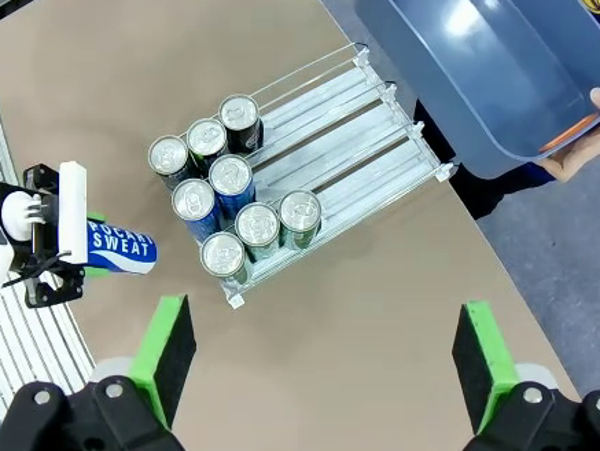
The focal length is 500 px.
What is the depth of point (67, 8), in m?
0.814
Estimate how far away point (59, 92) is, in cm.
76.1
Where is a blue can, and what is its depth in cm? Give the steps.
Location: (194, 198)
Edges: (182, 217), (213, 197)
Apparent size = sqrt((213 - 182)**2 + (217 - 197)**2) = 37 px
Actual size ~ 4.4 cm
Distance from the camera = focal length * actual size / apparent size = 500 * 4.4 / 37 = 59.5 cm
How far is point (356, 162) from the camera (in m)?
0.745
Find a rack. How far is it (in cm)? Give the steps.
Location: (342, 140)
Edges: (253, 93), (340, 234)
Apparent size = sqrt((340 - 253)**2 + (234 - 93)**2) = 166 px
Actual size ~ 26.1 cm
Distance from the camera = focal length * actual size / apparent size = 500 * 26.1 / 166 = 78.6 cm
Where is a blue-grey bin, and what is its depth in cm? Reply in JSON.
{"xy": [499, 47], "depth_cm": 55.9}
